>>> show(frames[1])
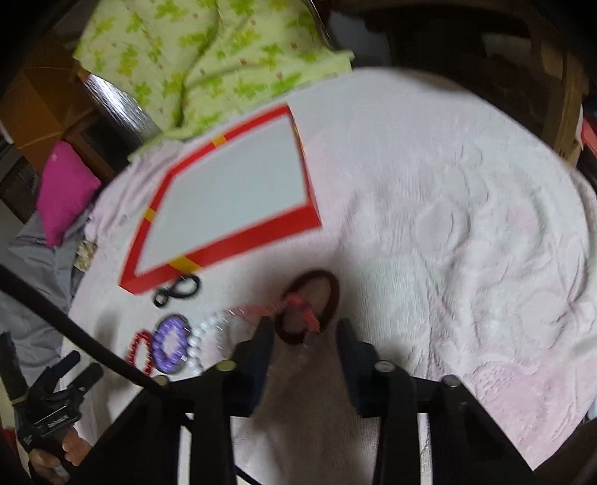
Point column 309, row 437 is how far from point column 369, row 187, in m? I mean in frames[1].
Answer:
0.20 m.
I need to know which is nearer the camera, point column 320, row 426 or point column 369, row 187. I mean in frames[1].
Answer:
Point column 320, row 426.
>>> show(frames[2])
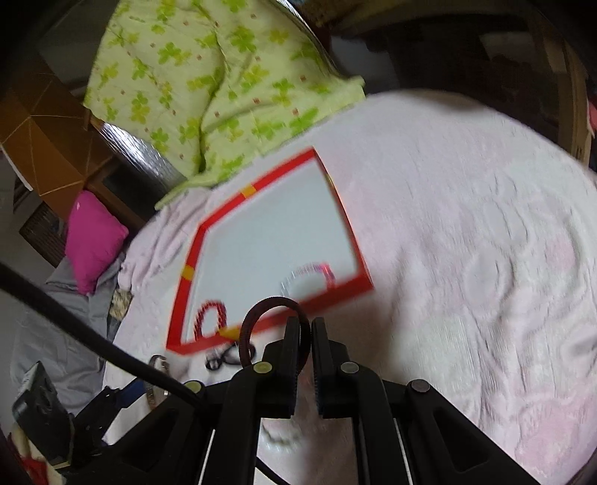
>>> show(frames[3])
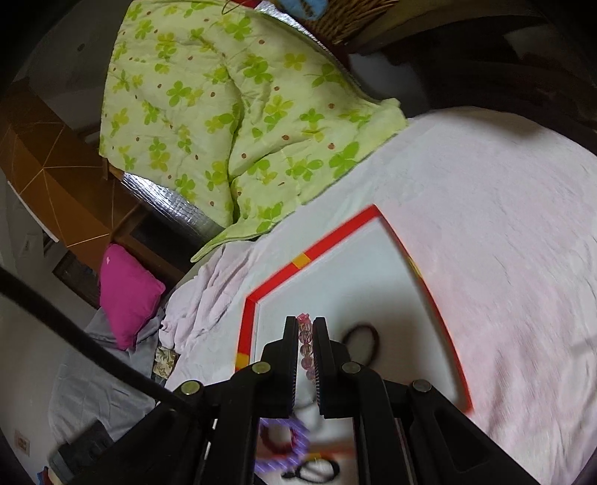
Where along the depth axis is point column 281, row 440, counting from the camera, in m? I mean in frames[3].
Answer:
0.20 m.
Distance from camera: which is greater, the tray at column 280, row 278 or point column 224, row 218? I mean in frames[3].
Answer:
Point column 224, row 218.
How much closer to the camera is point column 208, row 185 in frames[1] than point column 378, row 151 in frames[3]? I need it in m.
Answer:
0.14 m.
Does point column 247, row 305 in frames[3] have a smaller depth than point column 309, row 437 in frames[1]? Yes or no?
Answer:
No.
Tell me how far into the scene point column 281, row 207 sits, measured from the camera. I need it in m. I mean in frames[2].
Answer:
0.33 m.
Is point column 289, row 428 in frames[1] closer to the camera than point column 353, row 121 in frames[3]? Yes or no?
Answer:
Yes.
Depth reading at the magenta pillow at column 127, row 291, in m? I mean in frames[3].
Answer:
0.71 m.
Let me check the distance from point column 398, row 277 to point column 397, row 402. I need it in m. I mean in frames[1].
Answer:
0.10 m.
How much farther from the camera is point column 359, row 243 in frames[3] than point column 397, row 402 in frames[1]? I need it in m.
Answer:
0.24 m.
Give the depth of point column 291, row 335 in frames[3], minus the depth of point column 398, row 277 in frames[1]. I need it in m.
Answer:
-0.04 m.
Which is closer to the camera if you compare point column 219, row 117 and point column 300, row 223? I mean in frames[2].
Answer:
Point column 300, row 223.
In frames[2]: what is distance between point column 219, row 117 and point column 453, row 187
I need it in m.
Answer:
0.77 m.
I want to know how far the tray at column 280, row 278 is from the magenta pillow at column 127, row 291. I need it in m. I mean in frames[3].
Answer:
0.75 m.
